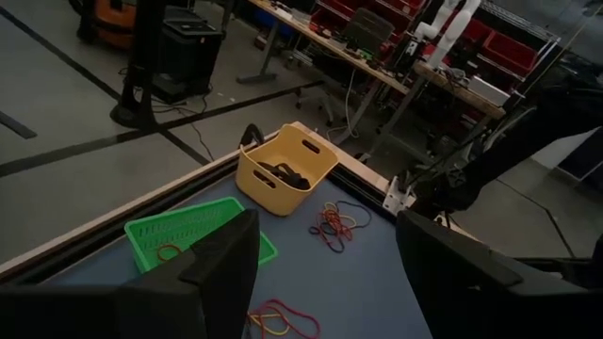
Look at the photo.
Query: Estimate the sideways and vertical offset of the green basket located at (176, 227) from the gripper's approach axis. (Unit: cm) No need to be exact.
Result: Left 17 centimetres / down 15 centimetres.
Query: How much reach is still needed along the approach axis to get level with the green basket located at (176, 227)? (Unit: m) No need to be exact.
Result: 0.25 metres.
